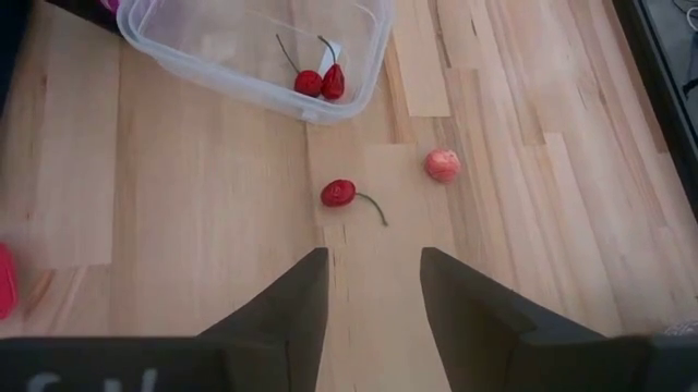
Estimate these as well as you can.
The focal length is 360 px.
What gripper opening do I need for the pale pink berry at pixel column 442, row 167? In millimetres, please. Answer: Approx. 28 mm
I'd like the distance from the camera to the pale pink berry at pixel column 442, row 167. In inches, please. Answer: Approx. 11.5 in
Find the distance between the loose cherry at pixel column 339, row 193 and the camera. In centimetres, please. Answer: Approx. 26.0 cm
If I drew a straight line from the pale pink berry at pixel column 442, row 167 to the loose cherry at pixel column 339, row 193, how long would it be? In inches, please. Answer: Approx. 3.6 in
